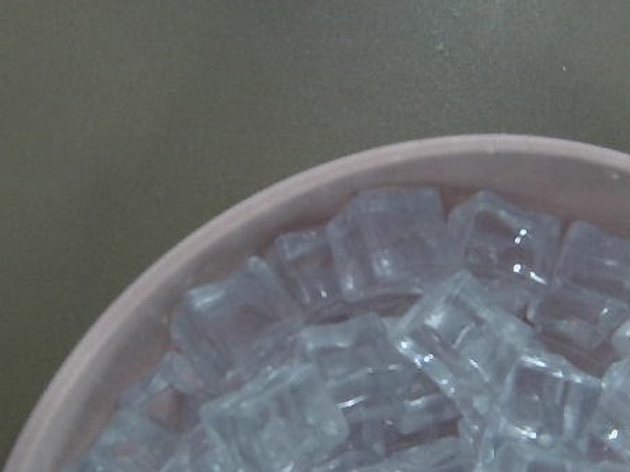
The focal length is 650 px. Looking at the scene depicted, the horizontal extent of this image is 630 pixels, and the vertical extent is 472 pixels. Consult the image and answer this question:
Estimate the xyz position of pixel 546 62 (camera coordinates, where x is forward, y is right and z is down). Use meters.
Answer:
(0.232, 0.084, -0.063)

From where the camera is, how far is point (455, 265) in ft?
0.52

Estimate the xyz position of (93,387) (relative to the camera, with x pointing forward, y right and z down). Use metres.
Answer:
(0.132, -0.044, 0.030)

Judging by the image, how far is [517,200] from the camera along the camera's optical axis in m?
0.16

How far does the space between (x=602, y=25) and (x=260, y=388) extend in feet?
0.60

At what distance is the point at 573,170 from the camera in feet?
0.44

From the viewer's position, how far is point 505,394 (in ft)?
0.53

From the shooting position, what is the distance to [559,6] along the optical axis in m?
0.23

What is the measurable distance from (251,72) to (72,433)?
0.438ft

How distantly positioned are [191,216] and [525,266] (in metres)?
0.11

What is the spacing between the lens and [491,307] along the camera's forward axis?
0.16 metres

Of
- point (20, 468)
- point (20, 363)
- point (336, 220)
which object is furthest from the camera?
point (20, 363)

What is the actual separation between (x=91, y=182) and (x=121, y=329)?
0.347 ft

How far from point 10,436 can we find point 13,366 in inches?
0.89

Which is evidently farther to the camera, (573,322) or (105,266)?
(105,266)

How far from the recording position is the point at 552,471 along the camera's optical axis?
163 mm

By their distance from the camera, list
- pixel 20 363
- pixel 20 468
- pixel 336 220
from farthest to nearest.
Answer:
pixel 20 363 → pixel 336 220 → pixel 20 468

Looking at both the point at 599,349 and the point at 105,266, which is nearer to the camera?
the point at 599,349

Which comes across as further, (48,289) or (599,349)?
(48,289)

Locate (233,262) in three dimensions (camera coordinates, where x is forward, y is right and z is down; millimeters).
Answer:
(151, -19, 6)

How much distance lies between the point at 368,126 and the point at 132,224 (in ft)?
0.28

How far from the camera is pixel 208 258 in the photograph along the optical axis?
0.14 metres

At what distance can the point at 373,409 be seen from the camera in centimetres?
16.3
